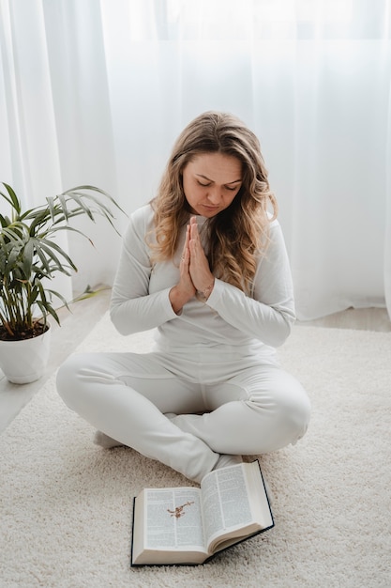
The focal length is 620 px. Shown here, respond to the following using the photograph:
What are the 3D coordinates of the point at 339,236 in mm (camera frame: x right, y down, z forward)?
(603, -241, 2598)

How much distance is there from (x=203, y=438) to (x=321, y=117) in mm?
1441

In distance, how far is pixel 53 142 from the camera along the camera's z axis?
2553 millimetres

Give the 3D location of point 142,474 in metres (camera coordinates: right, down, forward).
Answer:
(-0.13, 0.46, 1.60)

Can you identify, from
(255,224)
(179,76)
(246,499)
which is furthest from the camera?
(179,76)

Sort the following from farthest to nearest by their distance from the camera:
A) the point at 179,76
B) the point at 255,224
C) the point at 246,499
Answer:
the point at 179,76
the point at 255,224
the point at 246,499

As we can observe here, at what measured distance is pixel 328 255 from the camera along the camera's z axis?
2609mm

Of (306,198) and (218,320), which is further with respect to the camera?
(306,198)

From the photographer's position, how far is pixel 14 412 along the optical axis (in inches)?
75.4

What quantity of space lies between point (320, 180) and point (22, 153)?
3.98 ft

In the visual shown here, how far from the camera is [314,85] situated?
2363 mm

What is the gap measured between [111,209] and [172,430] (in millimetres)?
1494

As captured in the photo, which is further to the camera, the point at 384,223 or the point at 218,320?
the point at 384,223

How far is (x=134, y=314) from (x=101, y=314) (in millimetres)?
1012

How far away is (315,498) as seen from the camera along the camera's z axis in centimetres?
151

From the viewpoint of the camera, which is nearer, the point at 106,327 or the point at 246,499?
the point at 246,499

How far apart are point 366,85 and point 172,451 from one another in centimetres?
163

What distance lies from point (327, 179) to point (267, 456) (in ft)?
4.19

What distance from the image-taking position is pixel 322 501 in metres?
1.50

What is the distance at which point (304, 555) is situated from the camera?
1325 millimetres

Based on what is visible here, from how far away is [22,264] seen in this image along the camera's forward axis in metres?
1.85

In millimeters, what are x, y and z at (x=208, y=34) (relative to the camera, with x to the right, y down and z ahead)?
(51, -1008, 2418)

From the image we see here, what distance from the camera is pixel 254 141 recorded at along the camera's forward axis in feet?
5.01
